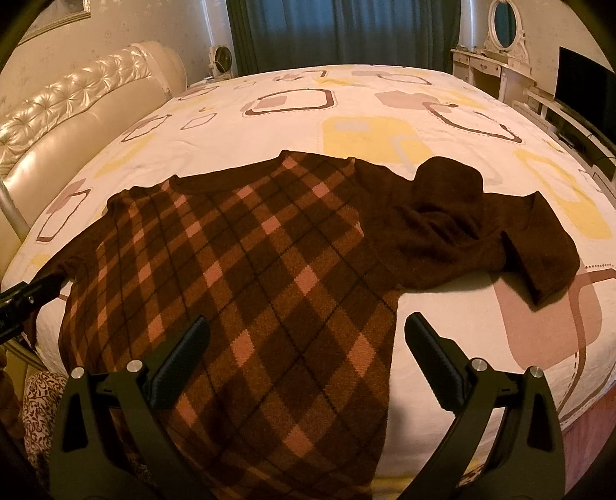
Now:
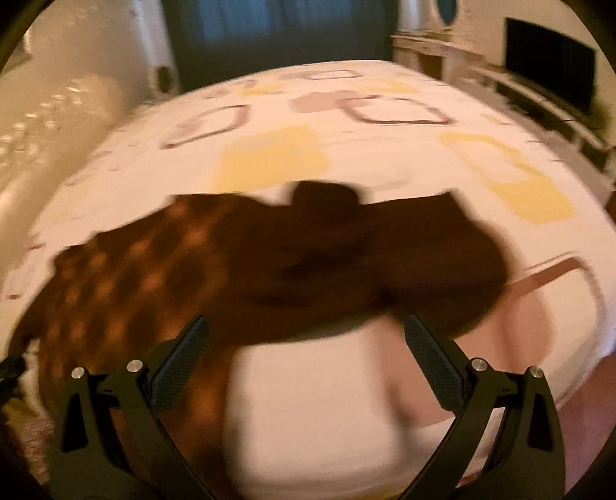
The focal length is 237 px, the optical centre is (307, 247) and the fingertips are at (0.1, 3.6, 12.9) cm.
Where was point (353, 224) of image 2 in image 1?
[476, 204]
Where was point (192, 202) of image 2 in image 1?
[304, 160]
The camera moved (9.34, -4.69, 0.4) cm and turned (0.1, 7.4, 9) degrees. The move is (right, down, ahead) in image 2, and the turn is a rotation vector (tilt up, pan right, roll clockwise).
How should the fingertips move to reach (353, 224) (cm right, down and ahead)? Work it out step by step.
Match in image 1: (476, 204)
Lens distortion: too large to triangulate
Estimated depth ≈ 20.5 cm
Right of the camera = (x − centre x) × depth ÷ focal length = (353 − 307) × 20.5 ÷ 237 = 4.0 cm
Down from the camera = (y − centre y) × depth ÷ focal length = (224 − 247) × 20.5 ÷ 237 = -2.0 cm
From the fingertips = (right, down, depth) − fingertips = (4.0, -2.0, 20.5) − (0.1, 3.6, 12.9) = (3.9, -5.6, 7.6) cm
Would the fingertips close on that exact spot? no
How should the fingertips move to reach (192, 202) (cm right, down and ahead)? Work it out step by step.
Match in image 1: (304, 160)
Lens distortion: too large to triangulate
Estimated depth ≈ 28.6 cm
Right of the camera ≈ -15.4 cm
Down from the camera ≈ -6.1 cm
From the fingertips = (right, down, depth) − fingertips = (-15.4, -6.1, 28.6) − (0.1, 3.6, 12.9) = (-15.5, -9.7, 15.7) cm
Would the fingertips close on that exact spot? no
